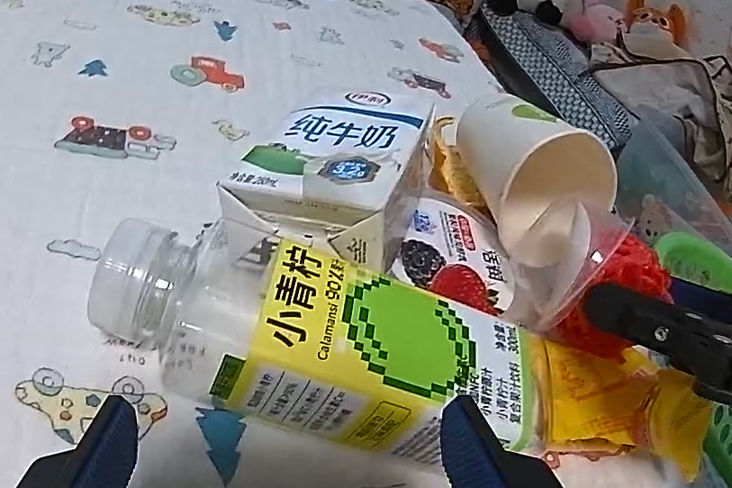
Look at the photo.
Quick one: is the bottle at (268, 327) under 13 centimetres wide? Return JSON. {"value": true}
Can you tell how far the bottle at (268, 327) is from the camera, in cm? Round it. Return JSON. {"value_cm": 16}
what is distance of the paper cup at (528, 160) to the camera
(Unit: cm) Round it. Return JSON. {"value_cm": 23}
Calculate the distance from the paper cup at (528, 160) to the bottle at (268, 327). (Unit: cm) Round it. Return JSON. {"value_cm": 15}
